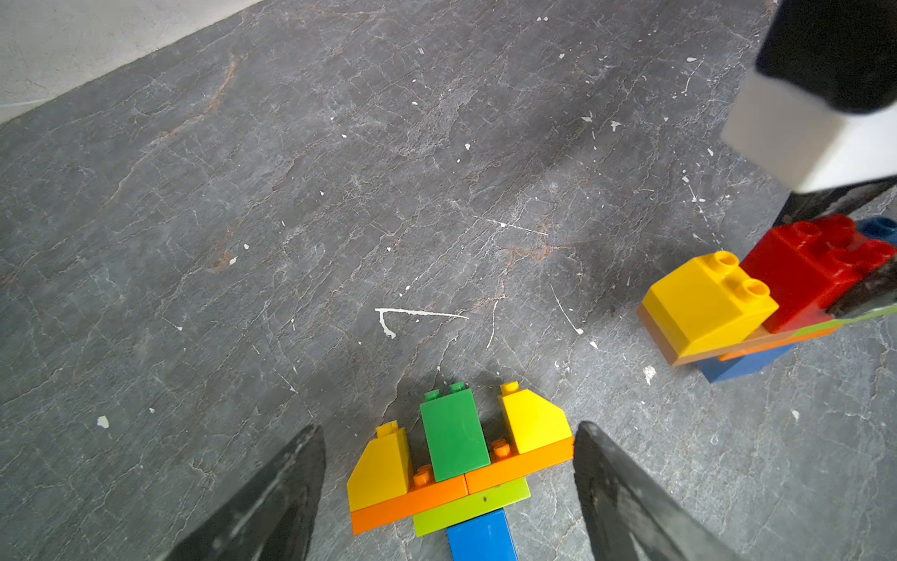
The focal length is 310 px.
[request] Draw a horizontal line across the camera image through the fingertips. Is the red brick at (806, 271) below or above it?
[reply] The red brick at (806, 271) appears above the fingertips in the camera image.
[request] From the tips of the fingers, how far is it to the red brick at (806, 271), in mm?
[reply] The fingertips are 169 mm from the red brick at (806, 271).
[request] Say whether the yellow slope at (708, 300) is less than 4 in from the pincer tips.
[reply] No
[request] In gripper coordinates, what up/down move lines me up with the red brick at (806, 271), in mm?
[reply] The up/down move of the end effector in its own frame that lines it up with the red brick at (806, 271) is 25 mm up.
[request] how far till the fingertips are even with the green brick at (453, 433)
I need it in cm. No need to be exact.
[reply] About 5 cm along the axis.
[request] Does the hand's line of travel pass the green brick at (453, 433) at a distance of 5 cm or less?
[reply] No
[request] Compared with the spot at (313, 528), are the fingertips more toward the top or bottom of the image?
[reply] The fingertips are closer to the top edge than the spot at (313, 528).
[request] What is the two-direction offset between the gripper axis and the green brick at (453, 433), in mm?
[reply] To center the green brick at (453, 433) on the tool axis, the gripper moves 4 mm to the right and 67 mm down.
